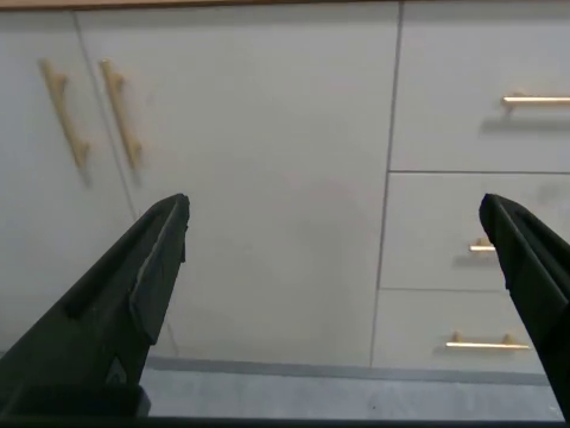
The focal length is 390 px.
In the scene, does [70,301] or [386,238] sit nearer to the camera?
[70,301]

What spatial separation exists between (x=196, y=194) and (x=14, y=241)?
0.366m

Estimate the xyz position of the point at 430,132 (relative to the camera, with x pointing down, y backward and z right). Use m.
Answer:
(-0.106, -0.496, 0.191)

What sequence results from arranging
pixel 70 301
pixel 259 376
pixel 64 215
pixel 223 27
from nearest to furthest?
pixel 70 301, pixel 223 27, pixel 64 215, pixel 259 376

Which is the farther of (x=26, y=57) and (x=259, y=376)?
(x=259, y=376)

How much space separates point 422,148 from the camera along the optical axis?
1.667 ft

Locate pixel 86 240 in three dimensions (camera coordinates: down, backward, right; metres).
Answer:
(0.045, -0.682, -0.336)

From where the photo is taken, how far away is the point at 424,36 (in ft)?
1.423

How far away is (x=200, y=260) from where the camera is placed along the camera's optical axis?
0.665 m

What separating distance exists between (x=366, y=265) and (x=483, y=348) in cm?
30.5

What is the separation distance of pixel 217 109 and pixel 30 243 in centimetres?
44.3

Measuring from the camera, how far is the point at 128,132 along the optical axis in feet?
1.789

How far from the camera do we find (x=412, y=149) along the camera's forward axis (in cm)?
51.1

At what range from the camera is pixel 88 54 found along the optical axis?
493mm

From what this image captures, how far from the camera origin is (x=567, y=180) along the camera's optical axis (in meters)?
0.514

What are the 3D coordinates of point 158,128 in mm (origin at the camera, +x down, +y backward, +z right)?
(-115, -539, -170)

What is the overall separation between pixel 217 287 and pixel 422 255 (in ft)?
1.155

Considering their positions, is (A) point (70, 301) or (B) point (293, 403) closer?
(A) point (70, 301)

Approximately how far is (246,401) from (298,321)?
261mm

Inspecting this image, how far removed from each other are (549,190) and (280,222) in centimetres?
38.9

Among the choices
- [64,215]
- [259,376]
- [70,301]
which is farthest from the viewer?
[259,376]

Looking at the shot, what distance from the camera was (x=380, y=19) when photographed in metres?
0.429

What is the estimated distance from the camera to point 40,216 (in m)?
0.661
